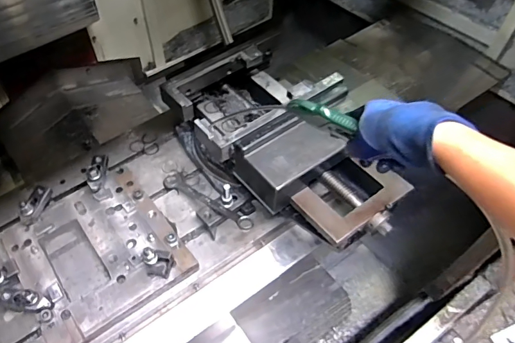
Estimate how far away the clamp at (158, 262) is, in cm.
82.3
